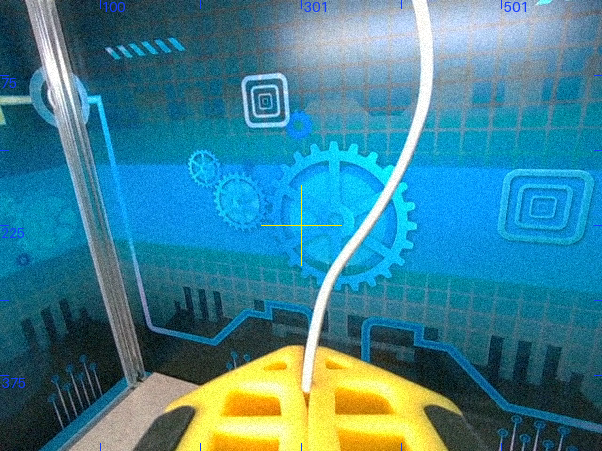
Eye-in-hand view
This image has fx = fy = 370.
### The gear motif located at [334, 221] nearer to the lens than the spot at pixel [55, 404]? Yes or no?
Yes

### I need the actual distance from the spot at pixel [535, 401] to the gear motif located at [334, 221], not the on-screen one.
Roughly 48.4cm.

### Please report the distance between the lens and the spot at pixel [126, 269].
That's 95.1cm.

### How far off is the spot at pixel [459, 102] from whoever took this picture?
I'd say 55.1cm.

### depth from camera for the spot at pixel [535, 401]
Roughly 65.2cm from the viewpoint.

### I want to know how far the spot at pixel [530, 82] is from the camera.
Approximately 50.8cm.

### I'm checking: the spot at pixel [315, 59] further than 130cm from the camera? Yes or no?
No

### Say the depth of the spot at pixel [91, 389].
The camera is 94.2cm from the spot at pixel [91, 389].

